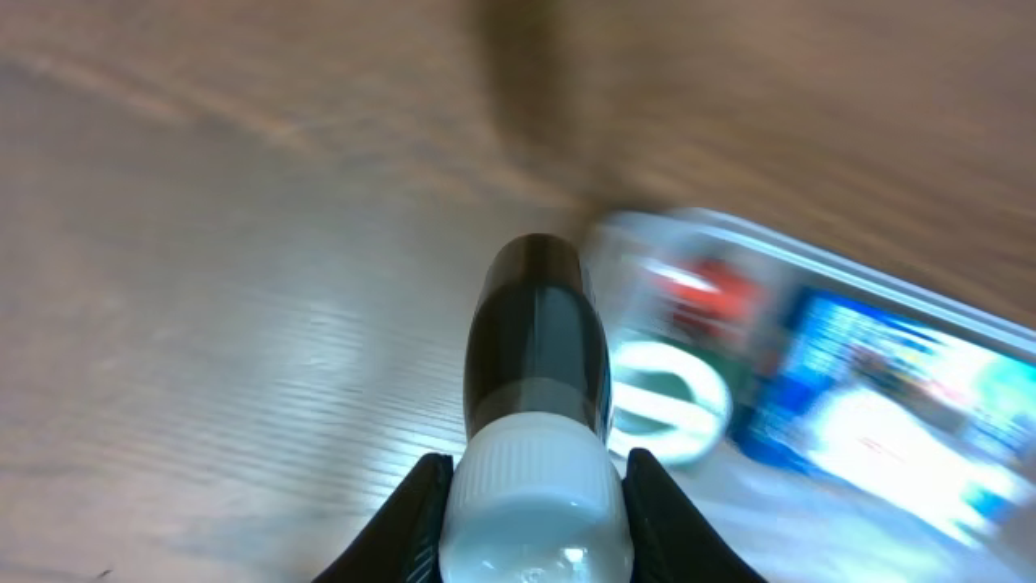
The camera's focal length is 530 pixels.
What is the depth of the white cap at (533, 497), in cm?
7.7
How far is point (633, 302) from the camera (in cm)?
23.9
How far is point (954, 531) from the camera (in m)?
0.29
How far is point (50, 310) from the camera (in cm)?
24.3
